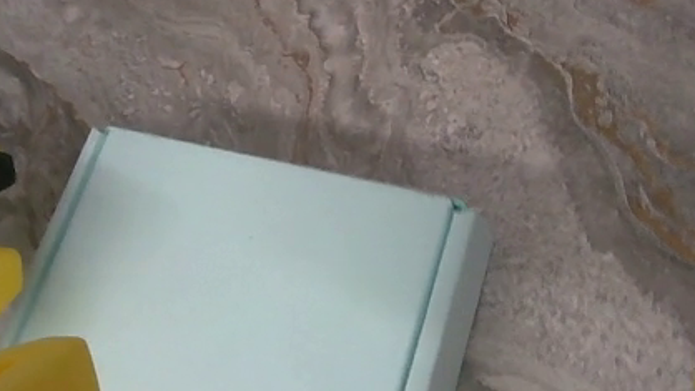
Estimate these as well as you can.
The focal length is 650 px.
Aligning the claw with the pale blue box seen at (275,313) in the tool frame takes 1.4 inches left and 2.6 inches down.
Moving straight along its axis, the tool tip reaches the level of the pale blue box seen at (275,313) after 3.2 inches.
